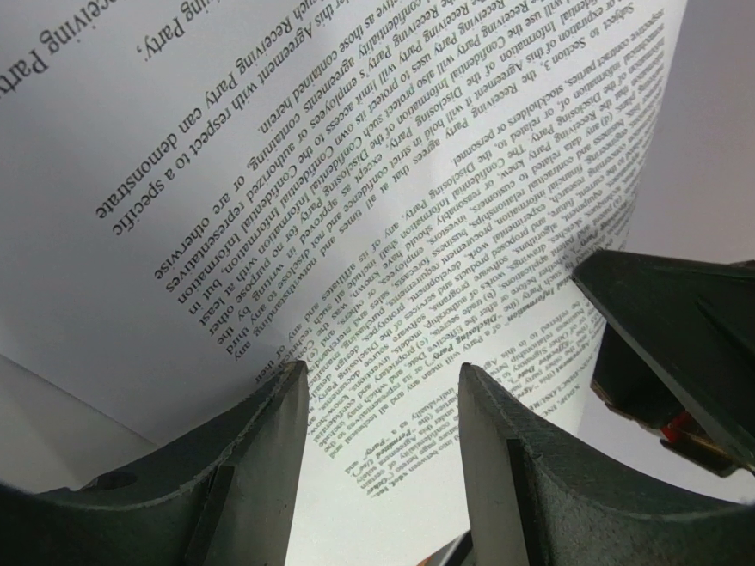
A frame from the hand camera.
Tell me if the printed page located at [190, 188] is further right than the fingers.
no
